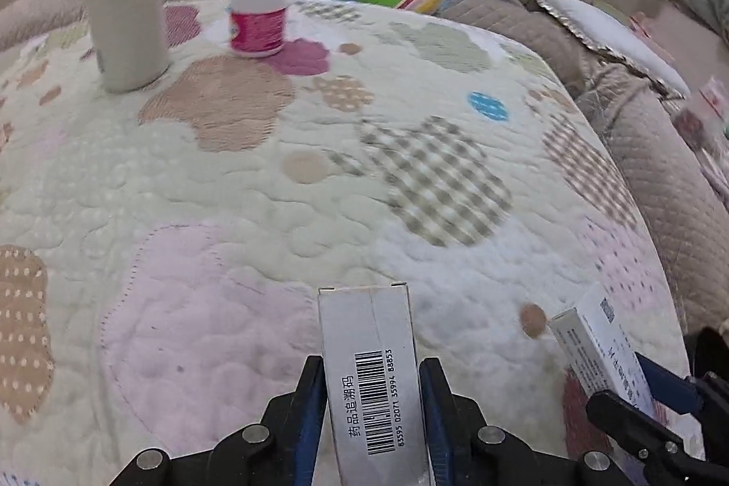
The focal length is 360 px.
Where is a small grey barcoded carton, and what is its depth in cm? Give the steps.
Position in the image: (369, 348)
Endpoints: (329, 402), (419, 391)
Span in pixels = √((419 - 329)² + (402 - 391)²) = 91 px
Actual span ≈ 2.6 cm
Depth = focal length × actual span / span in pixels = 360 × 2.6 / 91 = 10.3 cm
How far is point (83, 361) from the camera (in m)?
0.130
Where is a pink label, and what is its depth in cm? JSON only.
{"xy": [256, 33], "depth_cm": 22.6}
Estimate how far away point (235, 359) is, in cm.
15.1
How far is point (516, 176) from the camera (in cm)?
24.9
